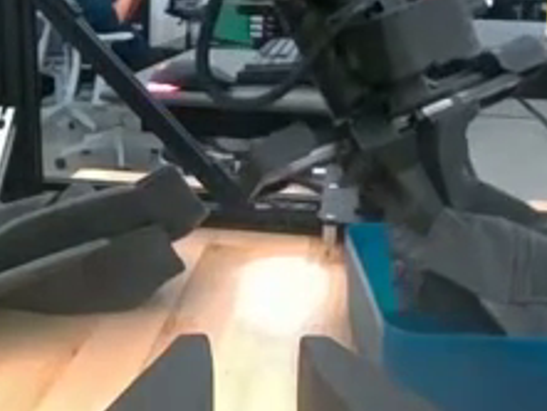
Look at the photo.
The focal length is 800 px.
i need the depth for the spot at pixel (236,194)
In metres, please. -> Around 0.780 m.
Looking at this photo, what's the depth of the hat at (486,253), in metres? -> Somewhere near 0.447 m.
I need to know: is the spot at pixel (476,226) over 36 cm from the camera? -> yes
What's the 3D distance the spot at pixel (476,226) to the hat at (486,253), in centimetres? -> Estimated: 1.6 cm.
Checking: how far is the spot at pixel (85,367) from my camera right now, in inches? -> Somewhere near 20.0 in.
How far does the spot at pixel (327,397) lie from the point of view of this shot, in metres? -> It's 0.089 m away.
